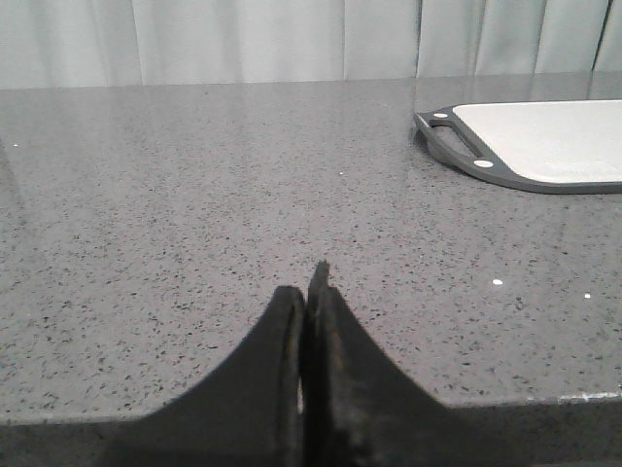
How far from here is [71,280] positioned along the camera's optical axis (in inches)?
10.66

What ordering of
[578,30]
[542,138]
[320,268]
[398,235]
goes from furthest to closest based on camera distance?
[578,30], [542,138], [398,235], [320,268]

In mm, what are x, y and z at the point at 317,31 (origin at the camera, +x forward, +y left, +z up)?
(725, -8, 273)

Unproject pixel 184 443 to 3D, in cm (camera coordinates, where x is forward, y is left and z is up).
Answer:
(5.6, 1.5, -2.7)

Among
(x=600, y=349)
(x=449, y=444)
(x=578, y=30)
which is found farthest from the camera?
(x=578, y=30)

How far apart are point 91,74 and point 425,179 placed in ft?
1.92

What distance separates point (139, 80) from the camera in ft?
2.45

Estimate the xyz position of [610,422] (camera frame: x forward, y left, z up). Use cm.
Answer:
(19.0, -11.8, -8.3)

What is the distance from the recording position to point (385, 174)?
39.8 centimetres

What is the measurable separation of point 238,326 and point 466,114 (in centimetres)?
40.2

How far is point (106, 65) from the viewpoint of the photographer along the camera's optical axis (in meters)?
0.73

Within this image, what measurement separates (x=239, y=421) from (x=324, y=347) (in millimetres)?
33

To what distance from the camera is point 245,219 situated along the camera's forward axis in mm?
333

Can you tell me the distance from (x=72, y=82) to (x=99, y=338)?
63.6 cm

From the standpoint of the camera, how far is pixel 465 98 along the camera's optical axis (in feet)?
2.04

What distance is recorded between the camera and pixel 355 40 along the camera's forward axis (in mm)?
730

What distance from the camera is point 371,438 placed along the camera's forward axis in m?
0.06

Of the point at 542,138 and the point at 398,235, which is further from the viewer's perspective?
the point at 542,138

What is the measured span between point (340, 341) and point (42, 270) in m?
0.25

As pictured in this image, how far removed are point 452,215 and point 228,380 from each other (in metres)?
0.28

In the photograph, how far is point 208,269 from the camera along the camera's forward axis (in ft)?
0.91

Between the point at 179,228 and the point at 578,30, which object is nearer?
the point at 179,228

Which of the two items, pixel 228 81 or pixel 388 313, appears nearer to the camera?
pixel 388 313
